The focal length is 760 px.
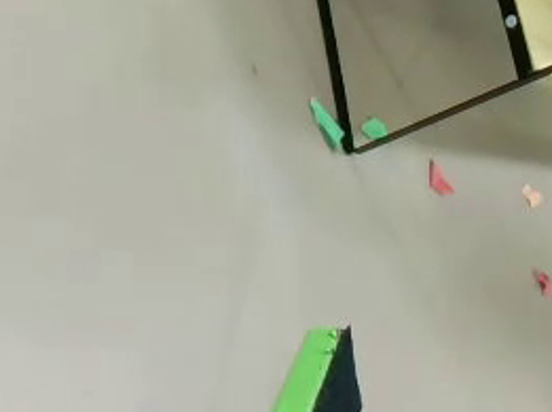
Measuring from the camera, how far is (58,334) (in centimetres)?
39.0

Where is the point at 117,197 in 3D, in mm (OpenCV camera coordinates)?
(-96, -5, 457)

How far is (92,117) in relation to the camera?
46.0 cm

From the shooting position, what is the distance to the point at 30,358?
1.216 feet

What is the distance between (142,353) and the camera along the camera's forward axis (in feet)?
1.415

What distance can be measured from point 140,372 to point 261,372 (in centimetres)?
10.7

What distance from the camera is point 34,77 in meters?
0.429

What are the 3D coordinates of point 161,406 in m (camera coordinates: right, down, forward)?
(-0.065, 0.117, 0.429)

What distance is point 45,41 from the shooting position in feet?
1.441

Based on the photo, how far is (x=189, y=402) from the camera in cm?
44.8

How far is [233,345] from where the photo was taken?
19.48 inches

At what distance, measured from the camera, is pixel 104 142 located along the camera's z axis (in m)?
0.462

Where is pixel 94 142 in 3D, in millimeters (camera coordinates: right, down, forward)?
(-111, -38, 456)
